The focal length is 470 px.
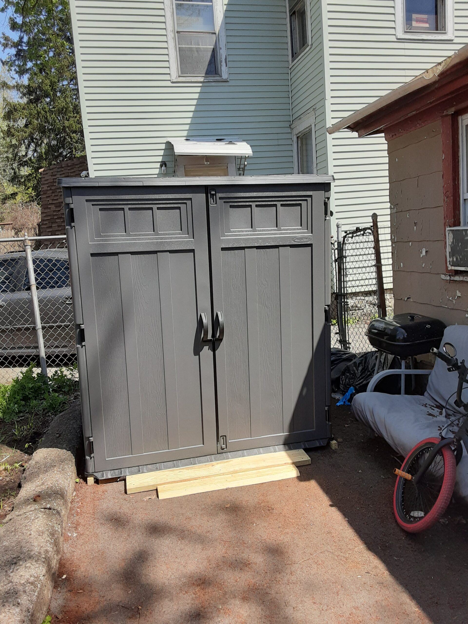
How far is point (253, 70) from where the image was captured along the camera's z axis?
9859 millimetres

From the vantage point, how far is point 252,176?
130 inches

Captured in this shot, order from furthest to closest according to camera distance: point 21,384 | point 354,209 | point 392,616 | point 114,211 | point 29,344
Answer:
point 354,209, point 29,344, point 21,384, point 114,211, point 392,616

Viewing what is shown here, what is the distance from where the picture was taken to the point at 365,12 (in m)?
8.59

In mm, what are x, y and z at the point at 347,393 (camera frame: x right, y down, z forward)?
(1195, 856, 4938)

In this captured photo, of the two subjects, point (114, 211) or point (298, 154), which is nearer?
point (114, 211)

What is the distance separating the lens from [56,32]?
20516mm

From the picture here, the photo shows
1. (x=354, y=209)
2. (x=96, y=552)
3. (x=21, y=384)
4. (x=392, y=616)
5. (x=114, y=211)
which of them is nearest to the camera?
(x=392, y=616)

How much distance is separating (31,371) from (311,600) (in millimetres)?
4127

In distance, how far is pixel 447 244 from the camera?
13.0 feet

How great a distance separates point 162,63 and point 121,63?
31.7 inches

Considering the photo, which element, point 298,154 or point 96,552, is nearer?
point 96,552

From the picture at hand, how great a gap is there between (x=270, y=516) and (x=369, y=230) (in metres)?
7.32

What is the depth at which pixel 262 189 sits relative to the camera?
3.46 metres

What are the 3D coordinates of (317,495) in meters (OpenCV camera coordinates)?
(0.59, 1.29, 3.28)

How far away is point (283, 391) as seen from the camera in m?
3.73

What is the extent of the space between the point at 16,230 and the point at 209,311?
20.7 meters

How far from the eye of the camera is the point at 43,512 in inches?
108

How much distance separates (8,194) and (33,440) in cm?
2489

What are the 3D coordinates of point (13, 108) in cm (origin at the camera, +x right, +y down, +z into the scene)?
(-984, -907, 2089)

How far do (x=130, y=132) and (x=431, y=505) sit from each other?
8.75 metres

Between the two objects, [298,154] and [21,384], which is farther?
[298,154]

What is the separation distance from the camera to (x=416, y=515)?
278cm
